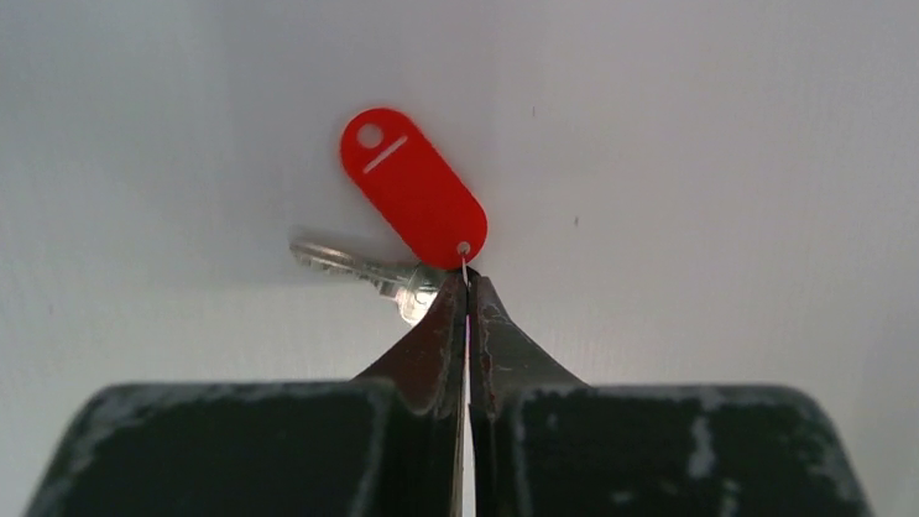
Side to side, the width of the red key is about 2.2 centimetres.
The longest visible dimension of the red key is 5.1 centimetres.
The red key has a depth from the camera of 14.2 centimetres.
